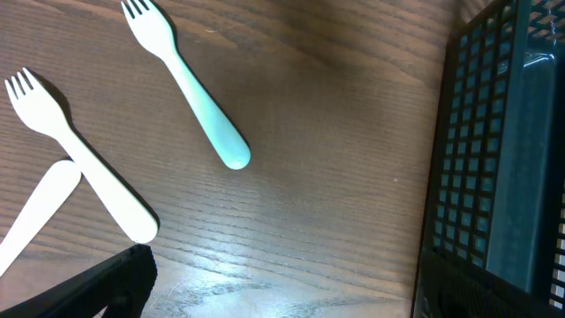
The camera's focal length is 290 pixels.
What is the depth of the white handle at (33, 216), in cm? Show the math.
Physical size: about 1.9 cm
Opposite edges: (22, 208), (43, 224)
Size in pixels = sqrt((43 - 22)^2 + (224 - 208)^2) = 26 px
Depth = focal length * physical size / size in pixels = 290 * 1.9 / 26 = 21.2 cm
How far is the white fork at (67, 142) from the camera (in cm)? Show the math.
Physical size: about 15.7 cm
Opposite edges: (11, 80), (152, 237)
Size in pixels = sqrt((152 - 11)^2 + (237 - 80)^2) = 211 px
Depth = focal length * physical size / size in pixels = 290 * 15.7 / 211 = 21.6 cm
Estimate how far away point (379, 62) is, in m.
0.24
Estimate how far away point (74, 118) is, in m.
0.22
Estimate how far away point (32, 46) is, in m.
0.22
